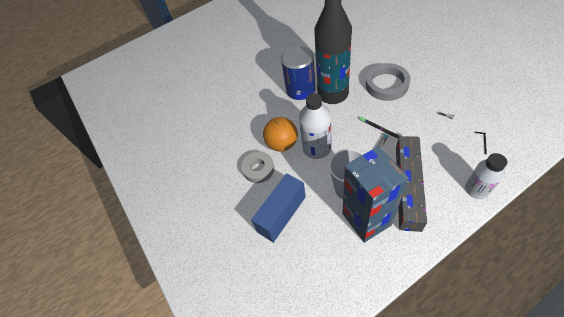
I need to know: is the pencil seen at (379, 127) nearer the camera than the box seen at (372, 192) is? Return JSON.
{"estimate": false}
I need to know: is the surface at (270, 106) nearer the camera than the bottle seen at (486, 176) is? Return JSON.
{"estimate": false}
I need to know: is the surface at (18, 283) nearer the camera than the surface at (361, 229) is? Return JSON.
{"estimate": false}
I need to know: is the surface at (398, 90) nearer the camera than the surface at (177, 32) is? Return JSON.
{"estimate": true}
I need to know: is the surface at (284, 305) nearer the camera than the surface at (313, 38) is? Return JSON.
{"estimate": true}
Can you measure the surface at (398, 90) to the bottle seen at (486, 176) in cm? Return JSON.
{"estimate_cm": 28.9}
